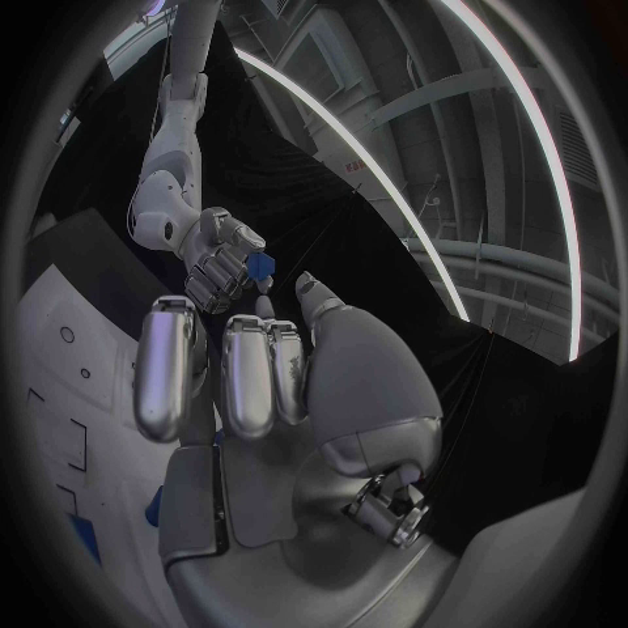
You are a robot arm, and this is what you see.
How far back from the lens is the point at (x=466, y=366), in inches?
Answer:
I'd estimate 30.5 inches.
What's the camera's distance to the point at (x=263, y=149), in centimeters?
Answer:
It's 90.5 centimeters away.
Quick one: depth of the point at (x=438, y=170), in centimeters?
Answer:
About 146.5 centimeters.
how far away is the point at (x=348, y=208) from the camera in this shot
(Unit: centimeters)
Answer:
It's about 102.4 centimeters away.
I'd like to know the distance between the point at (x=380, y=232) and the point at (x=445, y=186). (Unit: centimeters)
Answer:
Around 146.6 centimeters, point to point.
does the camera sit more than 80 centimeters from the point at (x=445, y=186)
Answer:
yes
